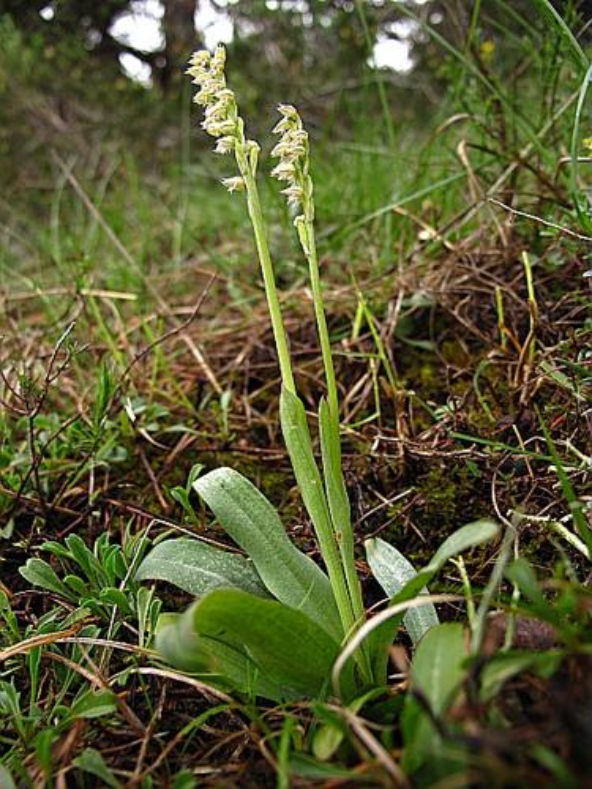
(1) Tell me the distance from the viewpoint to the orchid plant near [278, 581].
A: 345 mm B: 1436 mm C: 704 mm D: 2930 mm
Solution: A
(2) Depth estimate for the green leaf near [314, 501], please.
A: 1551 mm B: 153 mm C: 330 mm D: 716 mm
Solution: C
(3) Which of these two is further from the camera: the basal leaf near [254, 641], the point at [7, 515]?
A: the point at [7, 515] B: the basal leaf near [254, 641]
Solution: A
